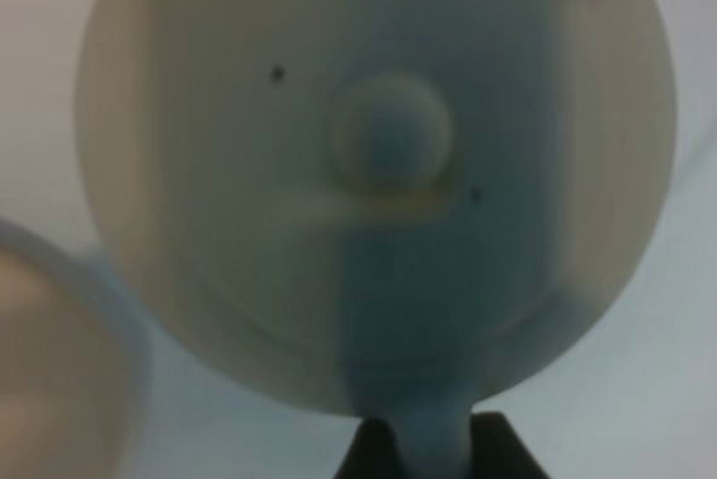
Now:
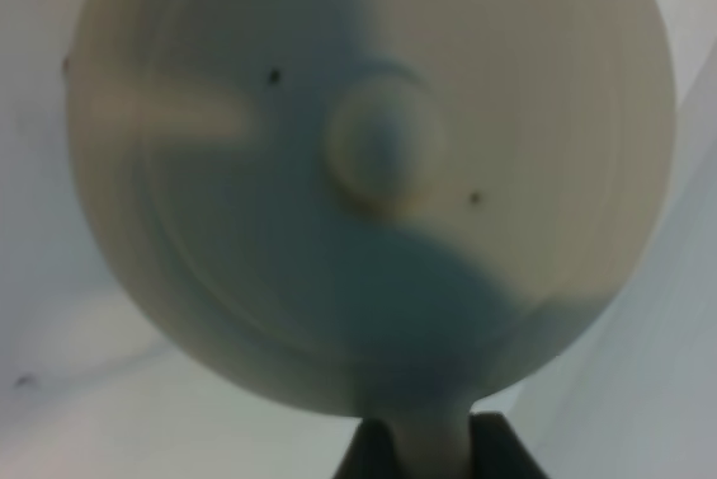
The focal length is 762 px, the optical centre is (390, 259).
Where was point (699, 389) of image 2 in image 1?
out of view
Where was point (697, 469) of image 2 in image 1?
out of view
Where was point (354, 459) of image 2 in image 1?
on the gripper
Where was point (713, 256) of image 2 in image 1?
out of view
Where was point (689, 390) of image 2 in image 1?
out of view
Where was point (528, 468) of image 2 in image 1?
on the gripper
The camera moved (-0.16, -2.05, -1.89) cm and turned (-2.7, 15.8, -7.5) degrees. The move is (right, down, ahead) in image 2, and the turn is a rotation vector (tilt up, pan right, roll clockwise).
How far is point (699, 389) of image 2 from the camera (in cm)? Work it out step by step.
In image 1: out of view, so can't triangulate
Depth by eye ≈ 38.8 cm
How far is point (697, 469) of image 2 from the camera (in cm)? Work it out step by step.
In image 1: out of view, so can't triangulate
Depth by eye ≈ 39.6 cm
